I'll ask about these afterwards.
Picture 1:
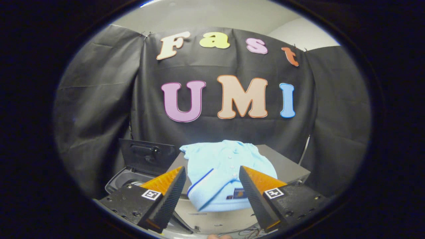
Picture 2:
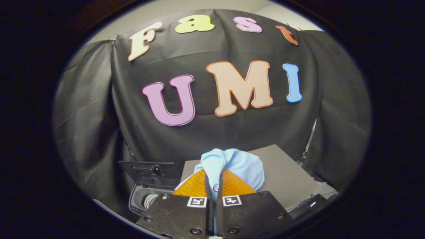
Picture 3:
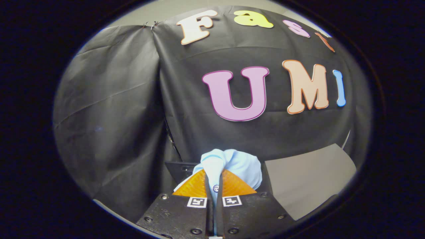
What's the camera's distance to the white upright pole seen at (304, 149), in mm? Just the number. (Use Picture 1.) 773
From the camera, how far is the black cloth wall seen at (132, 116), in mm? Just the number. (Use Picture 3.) 371
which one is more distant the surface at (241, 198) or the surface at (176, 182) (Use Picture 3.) surface at (176, 182)
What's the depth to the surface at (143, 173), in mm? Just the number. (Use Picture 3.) 376
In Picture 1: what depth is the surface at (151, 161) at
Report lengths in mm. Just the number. 449
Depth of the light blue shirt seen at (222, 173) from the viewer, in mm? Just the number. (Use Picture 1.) 210
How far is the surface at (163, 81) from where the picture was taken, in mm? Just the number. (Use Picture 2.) 470
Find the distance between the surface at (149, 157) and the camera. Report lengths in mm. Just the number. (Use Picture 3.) 432
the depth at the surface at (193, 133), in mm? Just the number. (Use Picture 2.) 599
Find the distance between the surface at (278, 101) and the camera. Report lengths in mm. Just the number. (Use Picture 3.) 444
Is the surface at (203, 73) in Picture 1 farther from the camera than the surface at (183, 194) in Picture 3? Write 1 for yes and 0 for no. 1
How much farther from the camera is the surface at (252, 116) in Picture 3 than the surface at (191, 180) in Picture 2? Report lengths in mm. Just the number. 401
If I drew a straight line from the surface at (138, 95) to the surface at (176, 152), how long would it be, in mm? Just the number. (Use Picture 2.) 456
